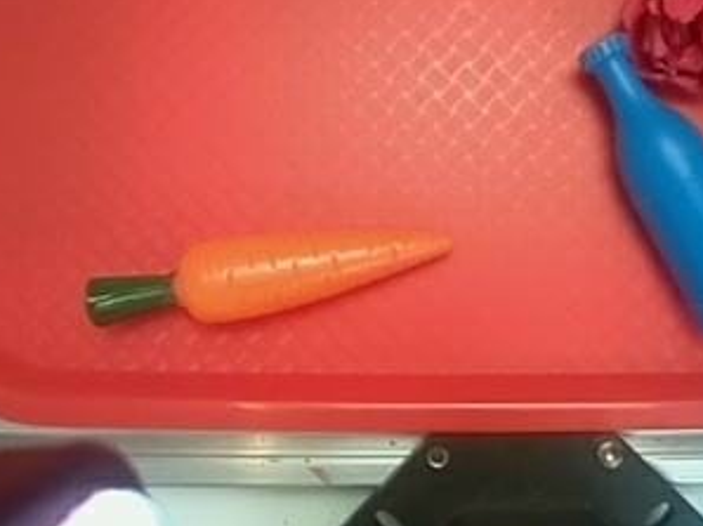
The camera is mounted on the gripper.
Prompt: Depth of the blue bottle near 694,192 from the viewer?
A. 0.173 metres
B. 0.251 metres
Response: B.

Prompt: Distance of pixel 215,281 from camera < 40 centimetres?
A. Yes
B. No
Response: A.

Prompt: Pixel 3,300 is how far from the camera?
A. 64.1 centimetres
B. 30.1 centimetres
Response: B.

